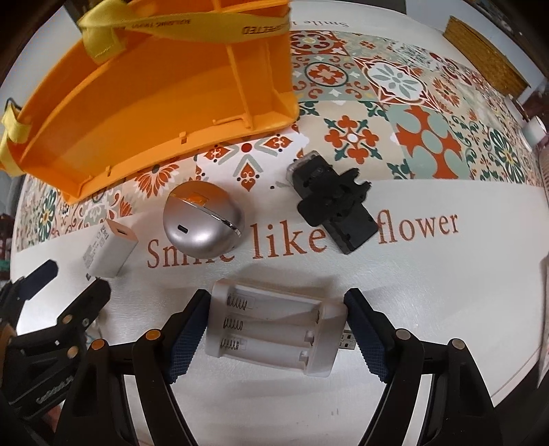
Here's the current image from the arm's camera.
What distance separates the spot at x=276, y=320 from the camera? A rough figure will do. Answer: approx. 111 mm
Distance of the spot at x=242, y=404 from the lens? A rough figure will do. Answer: approx. 126 mm
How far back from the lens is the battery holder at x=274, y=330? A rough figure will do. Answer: approx. 109 mm
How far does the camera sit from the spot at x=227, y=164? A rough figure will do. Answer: approx. 165 mm
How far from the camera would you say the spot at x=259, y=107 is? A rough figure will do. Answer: approx. 145 mm
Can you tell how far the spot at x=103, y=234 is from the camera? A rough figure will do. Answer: approx. 125 mm
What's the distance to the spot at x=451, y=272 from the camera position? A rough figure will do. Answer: approx. 132 mm
